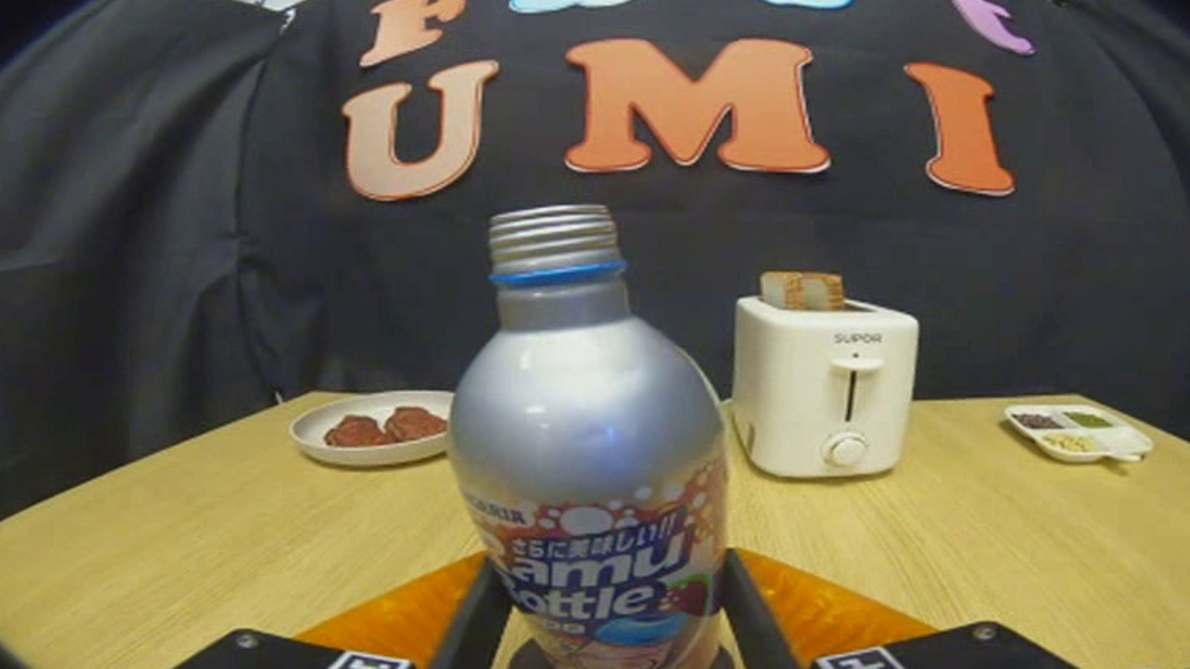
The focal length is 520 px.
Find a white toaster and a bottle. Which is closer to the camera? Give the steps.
White toaster: pixel (821, 360), depth ≈ 39.5 cm
Bottle: pixel (590, 435), depth ≈ 10.0 cm
Compare the depths: 10.0 < 39.5
Answer: bottle
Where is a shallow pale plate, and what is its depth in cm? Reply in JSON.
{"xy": [377, 403], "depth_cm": 65.5}
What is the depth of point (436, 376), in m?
0.971
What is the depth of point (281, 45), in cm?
83.0
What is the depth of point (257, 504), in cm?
39.9
